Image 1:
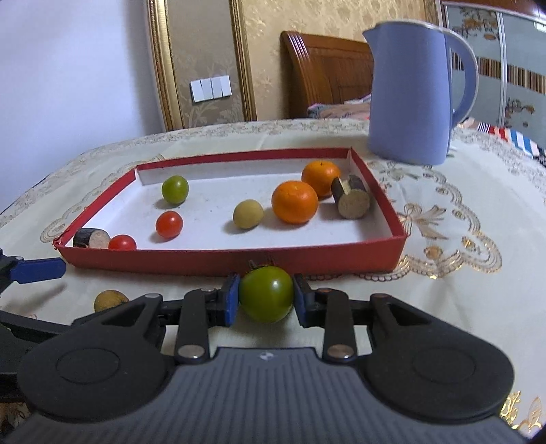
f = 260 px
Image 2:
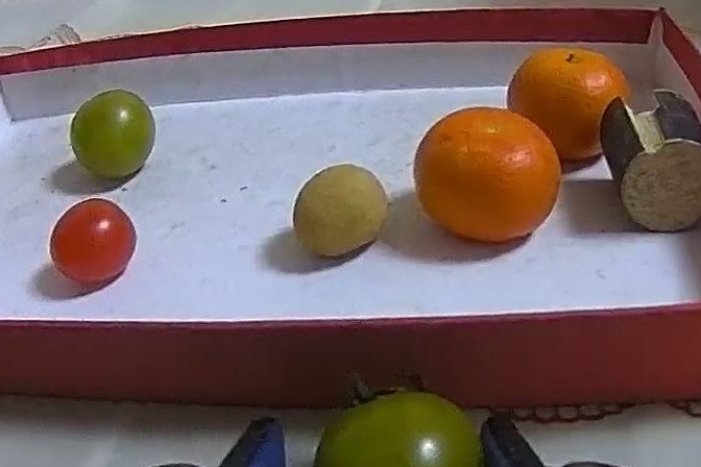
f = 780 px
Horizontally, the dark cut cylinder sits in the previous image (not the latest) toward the left.
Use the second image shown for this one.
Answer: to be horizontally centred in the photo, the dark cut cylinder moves left.
